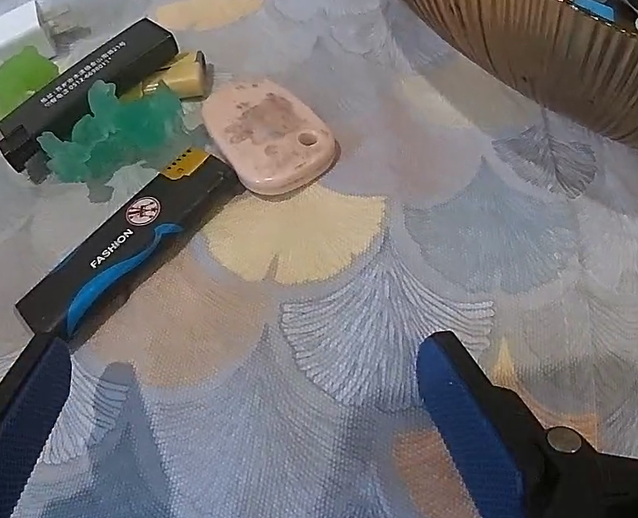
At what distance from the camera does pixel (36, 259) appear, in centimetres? 15 centimetres.
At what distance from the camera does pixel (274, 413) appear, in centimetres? 12 centimetres.
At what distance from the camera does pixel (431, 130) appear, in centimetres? 17 centimetres.
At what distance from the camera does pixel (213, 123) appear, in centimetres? 16 centimetres.
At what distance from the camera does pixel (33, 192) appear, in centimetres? 17 centimetres.
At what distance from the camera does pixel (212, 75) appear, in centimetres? 19 centimetres.
